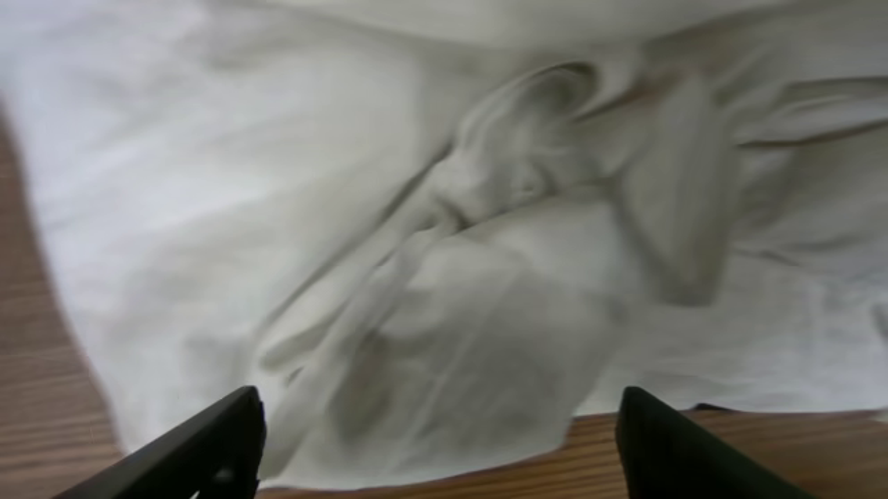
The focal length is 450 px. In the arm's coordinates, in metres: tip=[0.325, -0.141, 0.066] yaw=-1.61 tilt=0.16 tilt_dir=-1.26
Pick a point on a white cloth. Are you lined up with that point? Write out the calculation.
White cloth: at (439, 215)
Where the gripper would land: (411, 260)
Error right in the image: about 0.010 m
Error up in the image: about 0.017 m
Image right, in the arm's axes = (cos(yaw), sin(yaw)) = (cos(-1.61), sin(-1.61)) = (-0.039, -0.999)
Image up, in the arm's axes = (-sin(yaw), cos(yaw)) = (0.999, -0.039)
Move = error right * image right + error up * image up = 0.010 * (-0.039, -0.999) + 0.017 * (0.999, -0.039) = (0.017, -0.011) m
Goal = tip + move = (0.325, -0.141) + (0.017, -0.011) = (0.342, -0.152) m
Distance to move = sqrt(0.017^2 + (-0.011)^2) = 0.02025 m
Lined up (within 0.02 m)? 0.02025 >= 0.02, so no
